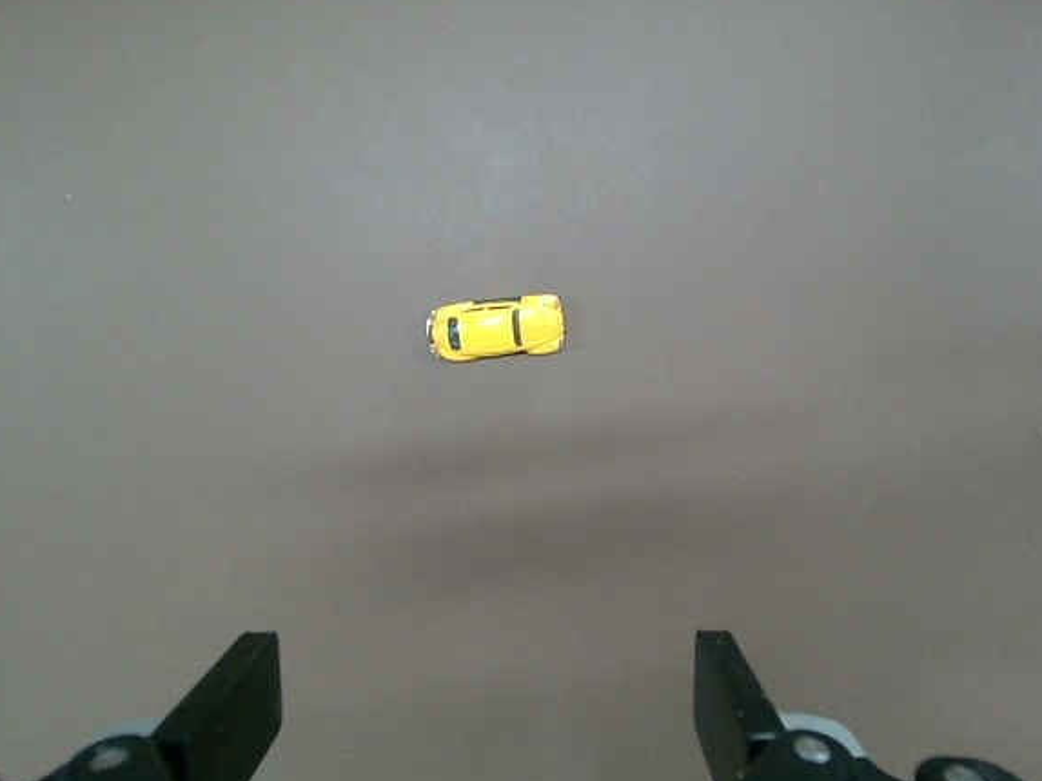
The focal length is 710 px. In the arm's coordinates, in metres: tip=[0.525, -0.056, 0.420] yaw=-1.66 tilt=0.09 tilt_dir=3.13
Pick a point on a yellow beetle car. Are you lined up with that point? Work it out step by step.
Yellow beetle car: pixel (518, 324)
Spot straight below the gripper: (517, 362)
Error right in the image ~ 0.002 m
Error up in the image ~ 0.034 m
Image right, in the arm's axes = (cos(yaw), sin(yaw)) = (cos(-1.66), sin(-1.66)) = (-0.089, -0.996)
Image up, in the arm's axes = (-sin(yaw), cos(yaw)) = (0.996, -0.089)
Move = error right * image right + error up * image up = 0.002 * (-0.089, -0.996) + 0.034 * (0.996, -0.089) = (0.034, -0.005) m
Goal = tip + move = (0.525, -0.056) + (0.034, -0.005) = (0.559, -0.061) m
Distance to move = sqrt(0.034**2 + (-0.005)**2) = 0.034 m
Lined up (within 0.02 m)? 0.034 >= 0.02, so no
